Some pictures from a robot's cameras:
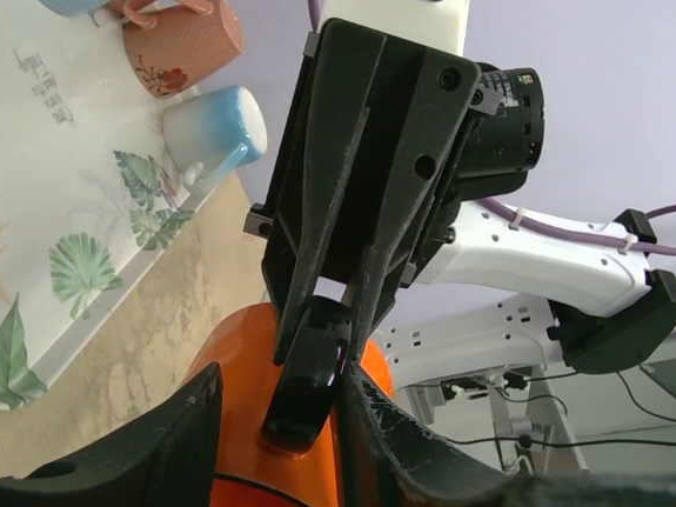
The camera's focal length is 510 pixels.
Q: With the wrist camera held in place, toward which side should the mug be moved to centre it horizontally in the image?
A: Right.
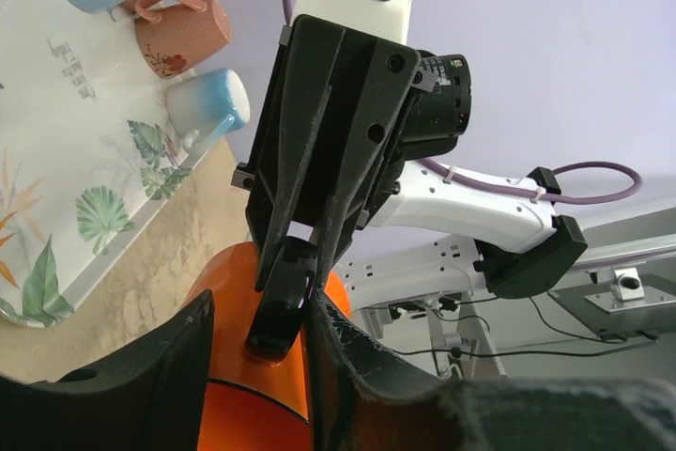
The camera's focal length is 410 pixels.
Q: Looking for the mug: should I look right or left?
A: Left.
